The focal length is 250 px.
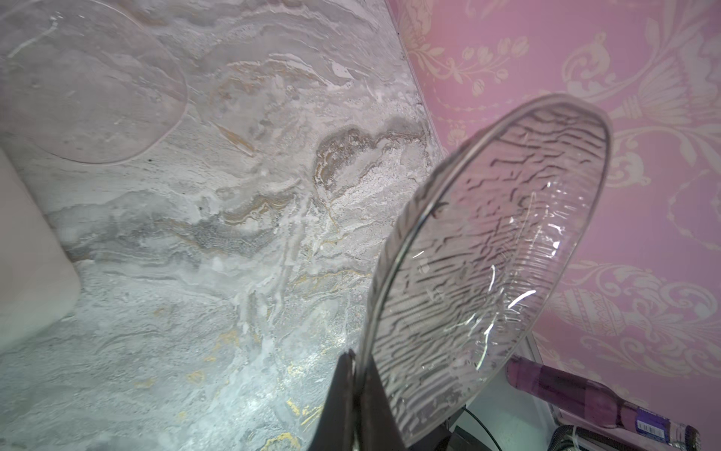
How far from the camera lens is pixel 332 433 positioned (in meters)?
0.060

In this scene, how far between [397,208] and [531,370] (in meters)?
0.358

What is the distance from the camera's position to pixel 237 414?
27.9 cm

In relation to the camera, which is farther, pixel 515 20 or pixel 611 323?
pixel 611 323

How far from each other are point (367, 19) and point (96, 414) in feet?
1.891

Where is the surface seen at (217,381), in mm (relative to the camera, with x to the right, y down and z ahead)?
(-152, 162, 274)

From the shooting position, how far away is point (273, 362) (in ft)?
0.986

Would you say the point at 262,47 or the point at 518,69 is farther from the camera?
the point at 518,69

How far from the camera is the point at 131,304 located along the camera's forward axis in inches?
9.81

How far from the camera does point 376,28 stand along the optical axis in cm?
42.8

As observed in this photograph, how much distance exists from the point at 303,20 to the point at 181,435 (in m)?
0.500

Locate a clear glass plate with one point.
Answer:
(487, 254)

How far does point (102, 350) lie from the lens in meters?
0.237

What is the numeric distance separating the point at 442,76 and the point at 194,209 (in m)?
0.460

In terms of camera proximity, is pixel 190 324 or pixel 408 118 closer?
pixel 190 324

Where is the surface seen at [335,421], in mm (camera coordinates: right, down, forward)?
(-6, 47, 63)

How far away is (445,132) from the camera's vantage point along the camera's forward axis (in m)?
0.512

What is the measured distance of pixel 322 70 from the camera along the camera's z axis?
0.372m
